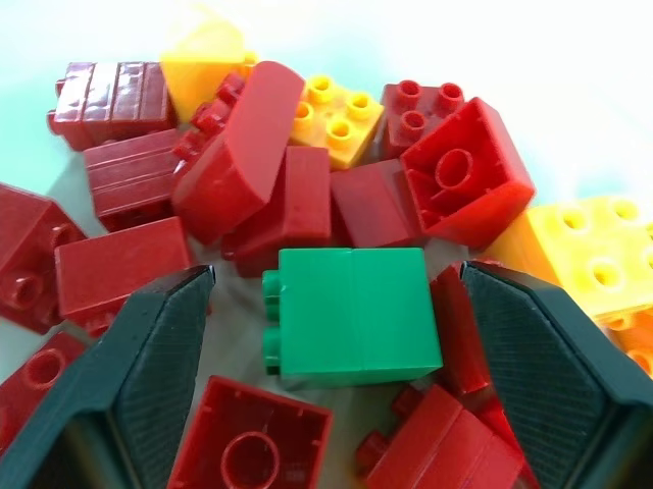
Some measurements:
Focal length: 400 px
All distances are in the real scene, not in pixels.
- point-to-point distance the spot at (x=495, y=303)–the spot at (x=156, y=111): 0.116 m
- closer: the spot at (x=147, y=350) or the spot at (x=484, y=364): the spot at (x=147, y=350)
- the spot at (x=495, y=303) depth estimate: 0.086 m
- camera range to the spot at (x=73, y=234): 0.108 m
